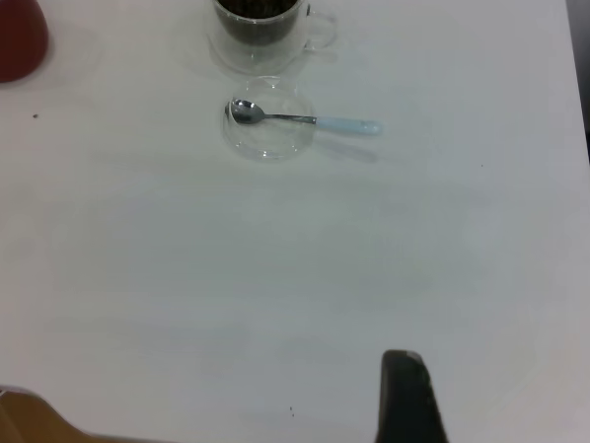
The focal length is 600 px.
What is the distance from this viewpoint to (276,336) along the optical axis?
47.2 centimetres

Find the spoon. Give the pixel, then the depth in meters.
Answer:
(306, 120), 0.565 meters

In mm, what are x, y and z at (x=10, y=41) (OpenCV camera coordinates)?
(-247, -156, 527)

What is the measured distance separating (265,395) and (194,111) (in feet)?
0.883

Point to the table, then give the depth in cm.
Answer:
[577,135], 57.7 cm

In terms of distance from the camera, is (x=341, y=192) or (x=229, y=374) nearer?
(x=229, y=374)

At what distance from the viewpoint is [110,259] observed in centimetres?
49.3

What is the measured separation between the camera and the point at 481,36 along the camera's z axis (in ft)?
2.060

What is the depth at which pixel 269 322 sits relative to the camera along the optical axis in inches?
18.78

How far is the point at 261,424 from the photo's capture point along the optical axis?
0.442 metres

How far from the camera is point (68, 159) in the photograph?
1.748 feet

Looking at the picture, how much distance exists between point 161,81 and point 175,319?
0.238 meters

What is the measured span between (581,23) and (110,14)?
2.106 ft

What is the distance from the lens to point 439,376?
46.6 centimetres

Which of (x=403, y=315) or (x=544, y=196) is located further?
(x=544, y=196)

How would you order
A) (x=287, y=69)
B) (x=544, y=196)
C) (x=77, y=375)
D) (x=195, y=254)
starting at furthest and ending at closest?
(x=287, y=69)
(x=544, y=196)
(x=195, y=254)
(x=77, y=375)

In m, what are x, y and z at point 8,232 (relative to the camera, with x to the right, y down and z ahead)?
(-0.236, 0.009, 0.498)

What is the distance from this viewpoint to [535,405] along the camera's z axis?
46.0 cm

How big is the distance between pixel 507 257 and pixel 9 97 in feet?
1.541
